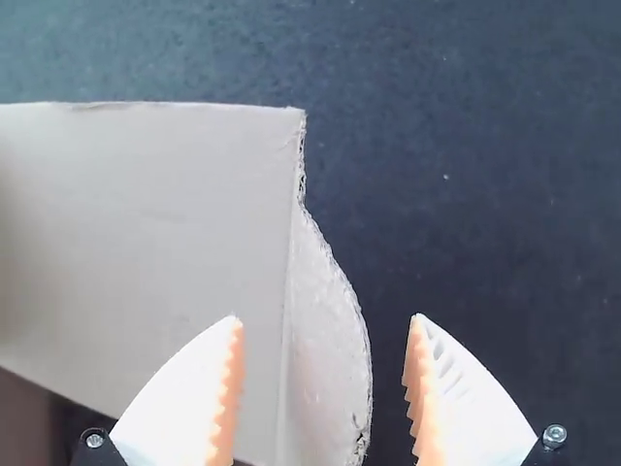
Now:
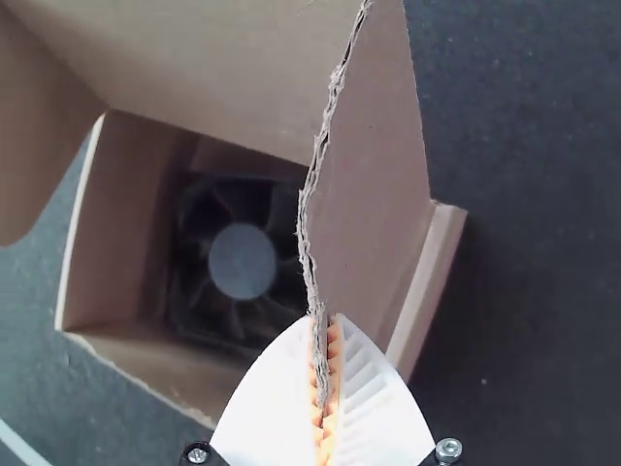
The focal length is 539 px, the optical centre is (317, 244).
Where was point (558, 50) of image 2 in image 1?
[449, 268]
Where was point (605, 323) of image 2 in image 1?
out of view
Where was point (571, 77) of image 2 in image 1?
[462, 298]
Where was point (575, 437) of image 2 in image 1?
out of view
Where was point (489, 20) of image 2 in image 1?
[372, 240]
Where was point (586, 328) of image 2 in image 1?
out of view
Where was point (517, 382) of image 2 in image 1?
out of view
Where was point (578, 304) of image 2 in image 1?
out of view
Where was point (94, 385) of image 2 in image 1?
out of view
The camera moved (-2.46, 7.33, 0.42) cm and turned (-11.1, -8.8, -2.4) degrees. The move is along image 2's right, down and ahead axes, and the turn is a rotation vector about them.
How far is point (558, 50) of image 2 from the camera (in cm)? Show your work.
Same point in image 1: (449, 268)
Lens distortion: too large to triangulate
Estimated depth ≈ 25.1 cm
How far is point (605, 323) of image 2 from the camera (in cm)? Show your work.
Same point in image 1: out of view, so can't triangulate
Estimated depth ≈ 24.3 cm
